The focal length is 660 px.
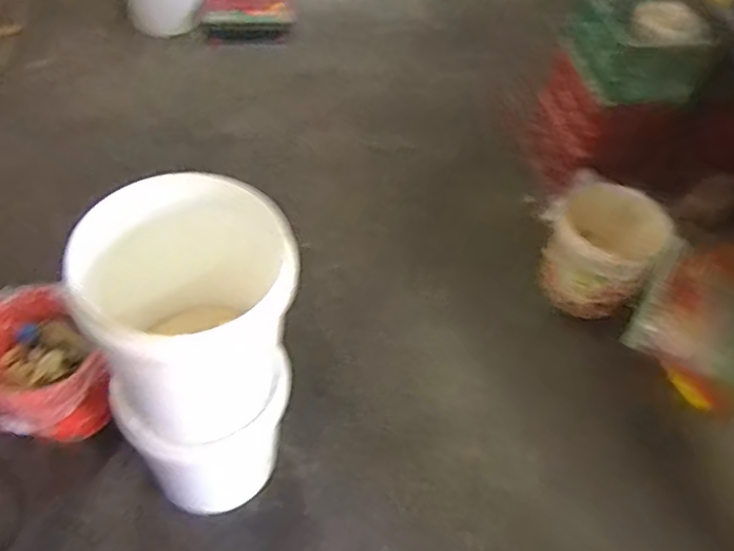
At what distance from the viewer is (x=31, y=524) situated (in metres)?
1.32

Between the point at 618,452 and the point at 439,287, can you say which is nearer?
the point at 618,452

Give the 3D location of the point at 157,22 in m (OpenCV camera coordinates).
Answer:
(-0.787, -0.949, 2.442)

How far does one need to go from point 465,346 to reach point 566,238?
1.245 ft

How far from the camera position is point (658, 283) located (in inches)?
66.38

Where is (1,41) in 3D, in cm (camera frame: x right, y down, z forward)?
(-122.1, -78.0, 214.5)

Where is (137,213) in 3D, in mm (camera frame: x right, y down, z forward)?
(-352, -94, 994)

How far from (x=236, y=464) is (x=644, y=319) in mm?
1092

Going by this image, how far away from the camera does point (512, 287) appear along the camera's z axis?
6.219 ft

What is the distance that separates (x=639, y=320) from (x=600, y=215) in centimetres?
31.6

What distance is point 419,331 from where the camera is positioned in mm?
1741

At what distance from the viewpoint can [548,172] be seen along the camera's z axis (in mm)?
2197

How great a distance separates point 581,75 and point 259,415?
4.588 feet

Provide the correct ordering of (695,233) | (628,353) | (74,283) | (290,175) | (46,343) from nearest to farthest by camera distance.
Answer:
(74,283) < (46,343) < (628,353) < (695,233) < (290,175)

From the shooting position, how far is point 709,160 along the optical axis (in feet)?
6.39

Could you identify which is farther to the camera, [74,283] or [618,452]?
[618,452]

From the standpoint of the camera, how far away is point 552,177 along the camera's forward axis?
2.18 m

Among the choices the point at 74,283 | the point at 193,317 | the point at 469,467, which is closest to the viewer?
the point at 74,283

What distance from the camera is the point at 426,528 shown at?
1442 mm

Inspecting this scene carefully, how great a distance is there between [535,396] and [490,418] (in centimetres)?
16.5

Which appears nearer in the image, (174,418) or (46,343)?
(174,418)

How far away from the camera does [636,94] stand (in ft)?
6.22

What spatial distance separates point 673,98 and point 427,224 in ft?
2.50
